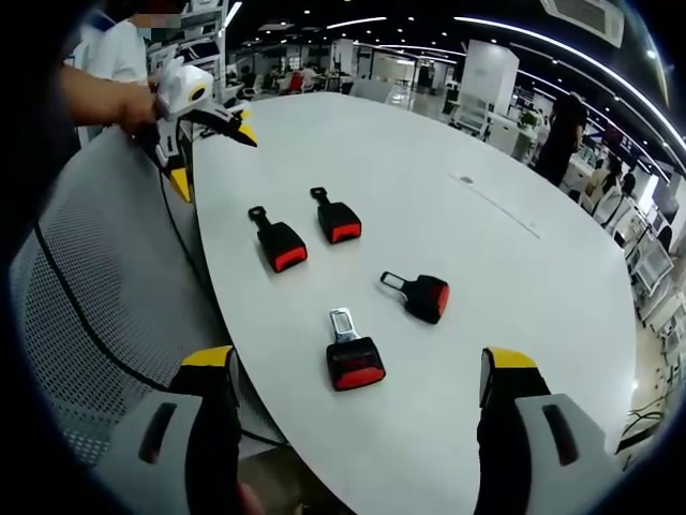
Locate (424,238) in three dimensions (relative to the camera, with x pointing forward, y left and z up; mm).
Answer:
(378, -128, 33)

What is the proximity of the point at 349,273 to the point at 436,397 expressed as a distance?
195 millimetres

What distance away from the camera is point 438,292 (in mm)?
266

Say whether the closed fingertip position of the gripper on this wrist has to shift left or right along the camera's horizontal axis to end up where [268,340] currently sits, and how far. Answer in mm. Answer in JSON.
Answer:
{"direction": "left", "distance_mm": 96}

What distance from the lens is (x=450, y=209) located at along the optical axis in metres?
0.458

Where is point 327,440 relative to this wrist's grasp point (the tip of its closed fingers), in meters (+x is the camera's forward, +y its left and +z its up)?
(0.038, 0.026, -0.111)

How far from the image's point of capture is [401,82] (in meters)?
3.893

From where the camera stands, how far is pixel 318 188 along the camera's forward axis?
1.471 ft

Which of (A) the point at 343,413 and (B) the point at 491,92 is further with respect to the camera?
(B) the point at 491,92

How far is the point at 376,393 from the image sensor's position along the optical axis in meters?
0.202

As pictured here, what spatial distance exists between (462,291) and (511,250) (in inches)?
8.01

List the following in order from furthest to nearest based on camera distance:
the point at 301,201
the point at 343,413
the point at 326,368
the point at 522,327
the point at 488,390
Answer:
the point at 301,201
the point at 522,327
the point at 326,368
the point at 343,413
the point at 488,390

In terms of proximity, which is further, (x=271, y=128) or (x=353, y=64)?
(x=353, y=64)

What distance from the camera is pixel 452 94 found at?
3160mm

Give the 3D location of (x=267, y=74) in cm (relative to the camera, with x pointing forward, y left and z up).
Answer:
(339.9, 175.7, 386.1)

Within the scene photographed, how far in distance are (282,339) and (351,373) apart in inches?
3.44

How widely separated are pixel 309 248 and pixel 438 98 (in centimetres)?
512.9

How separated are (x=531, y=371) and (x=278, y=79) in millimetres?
5009

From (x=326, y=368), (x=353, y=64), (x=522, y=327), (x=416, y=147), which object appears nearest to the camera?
(x=326, y=368)

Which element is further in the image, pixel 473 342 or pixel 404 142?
pixel 404 142

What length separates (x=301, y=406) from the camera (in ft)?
0.609

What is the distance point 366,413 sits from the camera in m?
0.186

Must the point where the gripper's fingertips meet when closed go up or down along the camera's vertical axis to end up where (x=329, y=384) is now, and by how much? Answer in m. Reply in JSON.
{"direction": "down", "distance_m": 0.067}

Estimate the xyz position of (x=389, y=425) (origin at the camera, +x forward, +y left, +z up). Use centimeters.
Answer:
(17.8, -3.8, -16.5)

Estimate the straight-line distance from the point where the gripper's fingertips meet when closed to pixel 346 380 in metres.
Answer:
0.087

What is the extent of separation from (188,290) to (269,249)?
0.444 ft

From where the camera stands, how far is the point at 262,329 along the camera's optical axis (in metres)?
0.239
